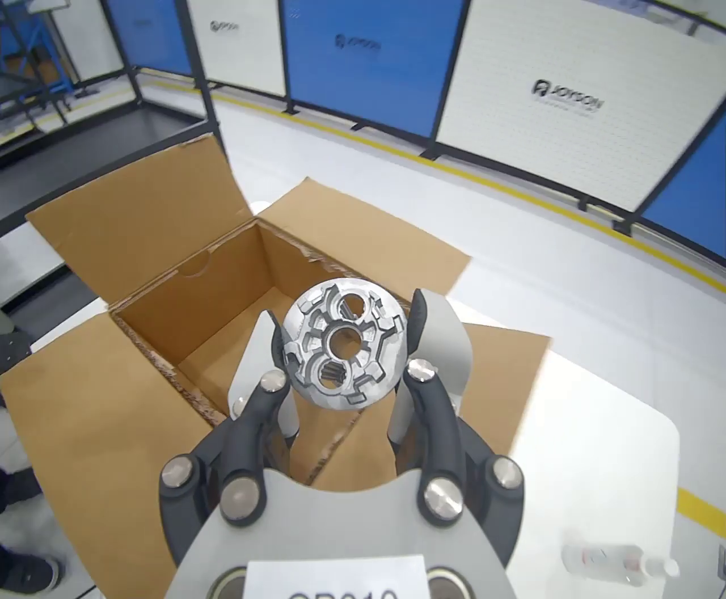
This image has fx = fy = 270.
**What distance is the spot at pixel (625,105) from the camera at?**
The depth is 1425 millimetres.

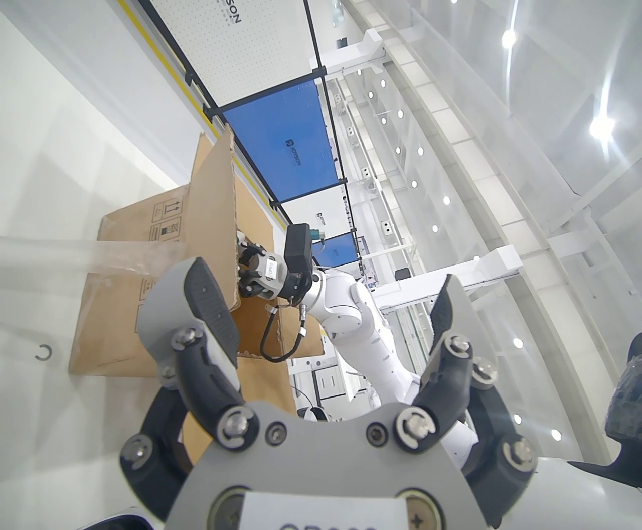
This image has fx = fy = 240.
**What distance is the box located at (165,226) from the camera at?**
The depth is 311 millimetres.

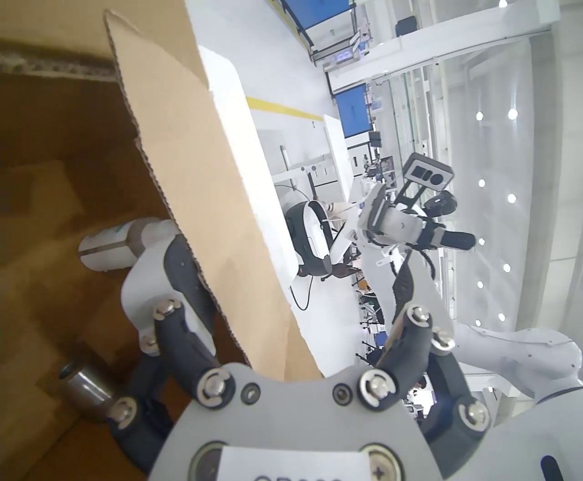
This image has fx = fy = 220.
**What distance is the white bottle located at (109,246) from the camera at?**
The depth is 175 millimetres.

